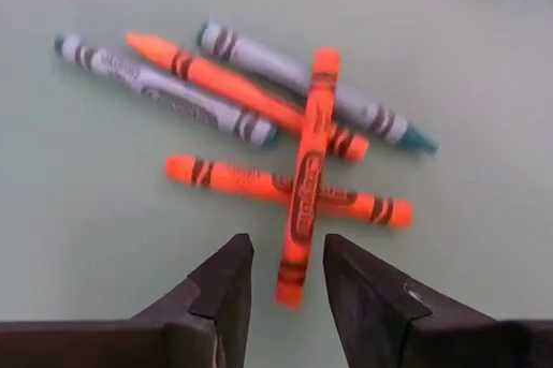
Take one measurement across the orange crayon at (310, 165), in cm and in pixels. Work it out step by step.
Physical size ≈ 8.6 cm
Edge pixels: (287, 305), (331, 48)
Size in the image = √((331 − 287)² + (305 − 48)²) = 261 px
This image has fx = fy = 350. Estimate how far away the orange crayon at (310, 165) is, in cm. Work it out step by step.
Distance from the camera = focal length × physical size ÷ size in the image = 350 × 8.6 ÷ 261 = 11.5 cm
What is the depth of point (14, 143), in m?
0.123
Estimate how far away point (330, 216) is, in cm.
12.4
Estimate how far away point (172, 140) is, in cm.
12.5
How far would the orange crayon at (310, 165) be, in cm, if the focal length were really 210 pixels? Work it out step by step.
Distance from the camera = focal length × physical size ÷ size in the image = 210 × 8.6 ÷ 261 = 6.9 cm
